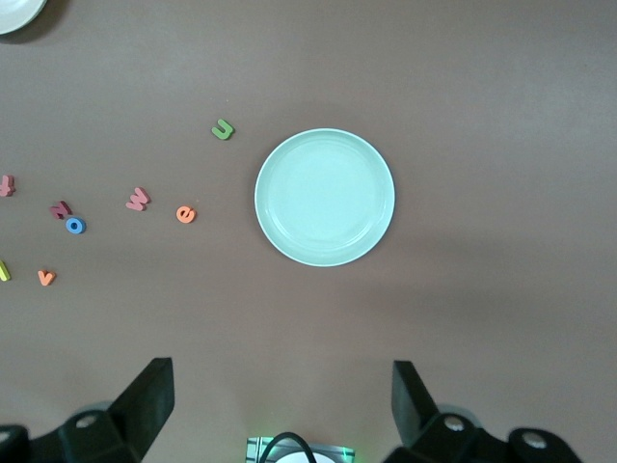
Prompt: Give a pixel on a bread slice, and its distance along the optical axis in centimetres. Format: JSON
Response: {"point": null, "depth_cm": null}

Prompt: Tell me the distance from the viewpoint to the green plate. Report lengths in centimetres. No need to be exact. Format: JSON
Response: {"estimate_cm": 55}

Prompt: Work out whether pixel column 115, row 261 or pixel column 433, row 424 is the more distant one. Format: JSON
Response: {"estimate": "pixel column 115, row 261"}

